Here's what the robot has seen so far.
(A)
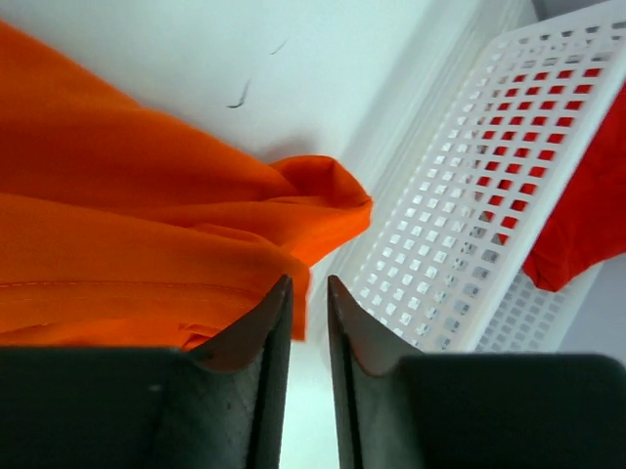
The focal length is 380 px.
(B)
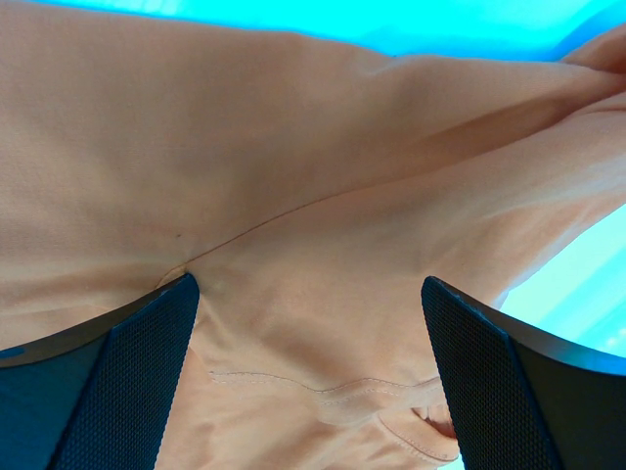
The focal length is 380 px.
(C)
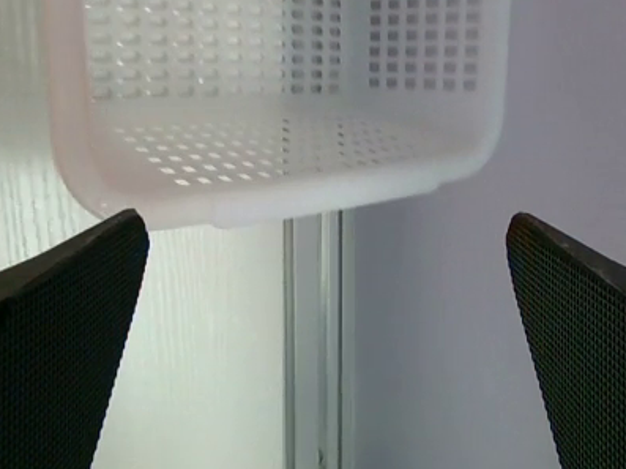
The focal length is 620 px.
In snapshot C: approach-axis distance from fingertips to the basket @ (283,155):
115 mm
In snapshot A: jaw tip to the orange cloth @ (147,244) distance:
60 mm
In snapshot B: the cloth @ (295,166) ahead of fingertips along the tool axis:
20 mm
